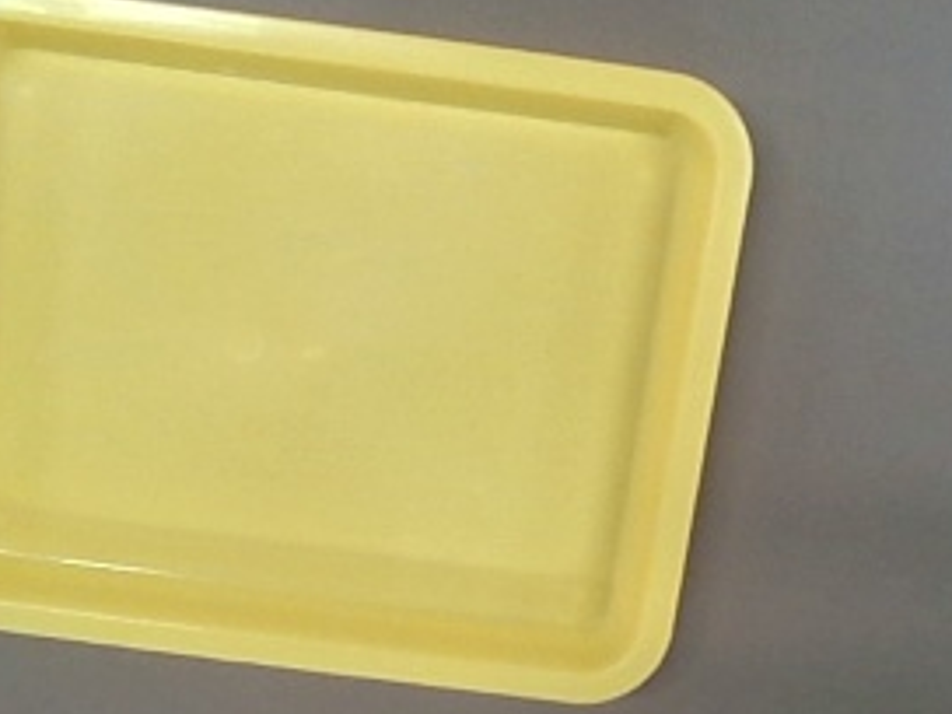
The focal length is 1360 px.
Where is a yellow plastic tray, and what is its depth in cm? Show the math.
Pixel: (313, 334)
Endpoints: (258, 659), (340, 31)
Span in pixels = √((340 − 258)² + (659 − 31)²) = 633 px
Real span ≈ 26.1 cm
Distance from the camera = focal length × real span ÷ span in pixels = 1360 × 26.1 ÷ 633 = 56.1 cm
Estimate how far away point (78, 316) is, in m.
0.571
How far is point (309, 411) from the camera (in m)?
0.580
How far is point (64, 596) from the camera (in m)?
0.580
